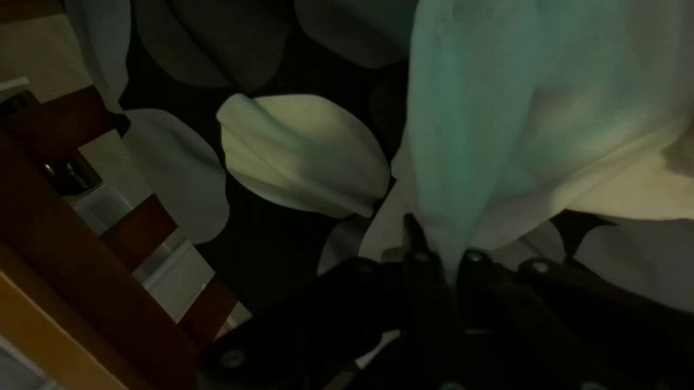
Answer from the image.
Query: Find the distance between point (542, 47) and the camera. In centimeters, please.
Result: 17.3 cm
Query: Tell me how far into the scene point (49, 350) sits, measured from the camera. In centimeters, please.
Result: 25.8 cm
Query: Range to point (17, 341)? In centimeters, please.
Result: 26.2 cm
Query: So how far away from us is point (105, 333) in this picture? In centimeters, please.
Result: 27.5 cm
Query: Estimate how far from the lens point (58, 312) is. In centimeters, please.
Result: 24.3 cm
Query: Camera-to-point (415, 95) range? In centimeters, please.
Result: 15.5 cm
Query: Say the depth of point (242, 93). In centimeters, please.
Result: 24.5 cm
